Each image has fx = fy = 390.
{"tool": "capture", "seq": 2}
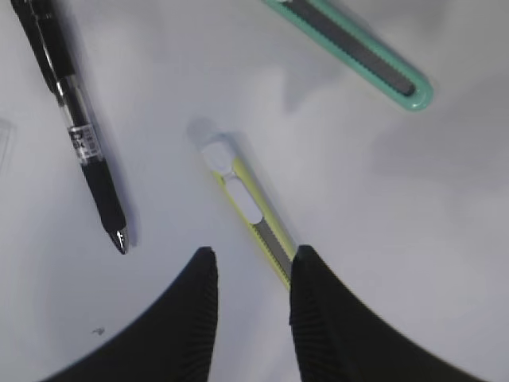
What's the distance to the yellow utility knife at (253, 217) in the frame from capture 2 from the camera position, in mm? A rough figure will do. 196 mm
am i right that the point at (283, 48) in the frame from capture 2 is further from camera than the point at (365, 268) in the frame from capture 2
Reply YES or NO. NO
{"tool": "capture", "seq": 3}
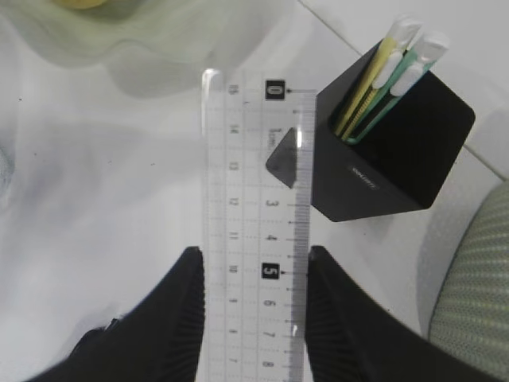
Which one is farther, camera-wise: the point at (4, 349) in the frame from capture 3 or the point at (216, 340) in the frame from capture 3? the point at (4, 349) in the frame from capture 3
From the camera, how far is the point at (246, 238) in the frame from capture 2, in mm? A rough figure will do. 215 mm
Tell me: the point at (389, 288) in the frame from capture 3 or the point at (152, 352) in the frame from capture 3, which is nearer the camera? the point at (152, 352) in the frame from capture 3
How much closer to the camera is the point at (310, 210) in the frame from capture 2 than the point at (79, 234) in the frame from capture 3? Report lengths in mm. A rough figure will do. 46 mm
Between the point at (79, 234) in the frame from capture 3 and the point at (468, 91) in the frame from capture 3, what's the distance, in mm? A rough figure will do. 359 mm
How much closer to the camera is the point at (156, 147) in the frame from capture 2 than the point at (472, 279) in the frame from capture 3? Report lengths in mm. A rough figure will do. 86 mm
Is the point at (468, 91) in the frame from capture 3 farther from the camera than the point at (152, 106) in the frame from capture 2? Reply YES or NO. YES
